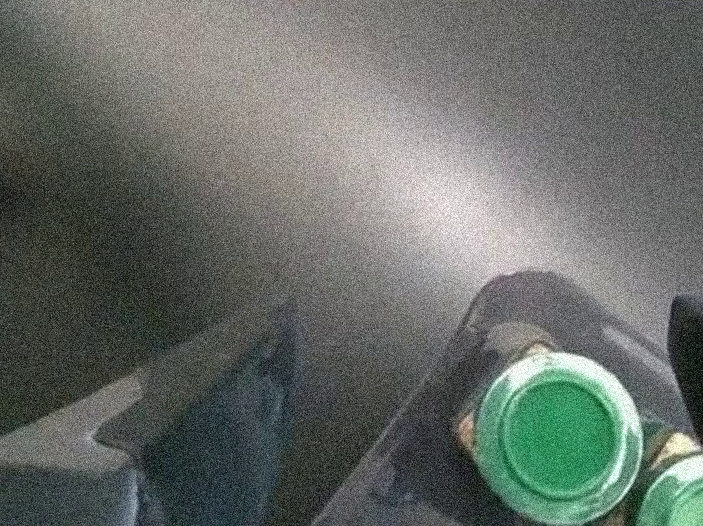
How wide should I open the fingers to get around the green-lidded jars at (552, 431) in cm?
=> Approx. 4 centimetres.
